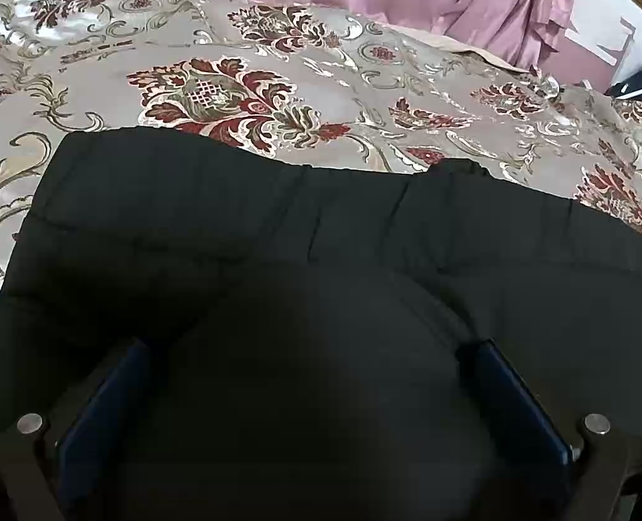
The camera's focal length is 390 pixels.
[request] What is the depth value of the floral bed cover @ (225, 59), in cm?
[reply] 32.7 centimeters
